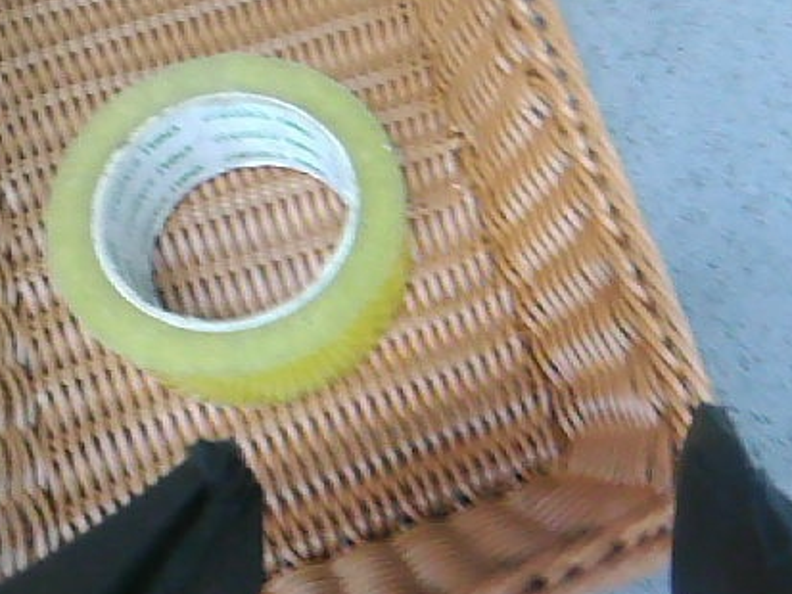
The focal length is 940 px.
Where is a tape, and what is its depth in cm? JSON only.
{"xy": [211, 115], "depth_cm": 31.3}
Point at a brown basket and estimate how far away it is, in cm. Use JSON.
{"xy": [476, 481], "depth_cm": 32.1}
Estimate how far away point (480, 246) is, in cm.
34.9
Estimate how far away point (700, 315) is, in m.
0.36
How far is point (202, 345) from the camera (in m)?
0.28
